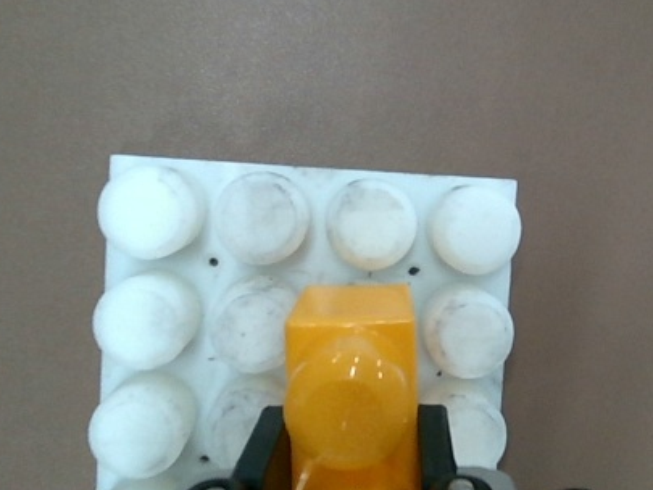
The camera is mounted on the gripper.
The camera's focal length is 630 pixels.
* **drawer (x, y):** no drawer visible
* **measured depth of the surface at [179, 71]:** 0.199 m
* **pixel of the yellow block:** [347, 392]
